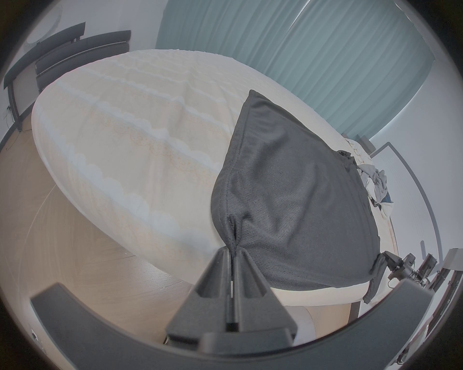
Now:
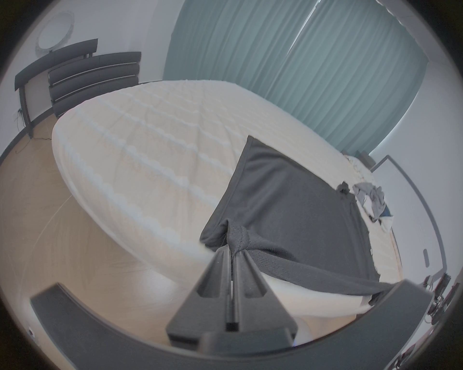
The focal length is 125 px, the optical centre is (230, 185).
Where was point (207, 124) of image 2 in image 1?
[198, 83]
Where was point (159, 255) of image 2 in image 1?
[124, 235]
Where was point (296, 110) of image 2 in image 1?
[296, 88]
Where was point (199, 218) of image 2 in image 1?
[179, 179]
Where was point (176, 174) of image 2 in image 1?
[153, 126]
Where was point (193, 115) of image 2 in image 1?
[182, 74]
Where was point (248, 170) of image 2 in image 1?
[250, 129]
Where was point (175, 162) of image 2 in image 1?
[154, 113]
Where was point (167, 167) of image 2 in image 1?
[143, 118]
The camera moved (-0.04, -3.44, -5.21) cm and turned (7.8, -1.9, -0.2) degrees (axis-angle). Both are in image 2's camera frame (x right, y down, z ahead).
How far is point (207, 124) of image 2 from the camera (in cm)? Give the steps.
In image 1: (198, 83)
Lens distortion: too large to triangulate
Estimated depth ≈ 31.0 cm
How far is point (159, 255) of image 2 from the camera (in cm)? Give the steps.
In image 1: (124, 235)
Lens distortion: too large to triangulate
Estimated depth ≈ 13.2 cm
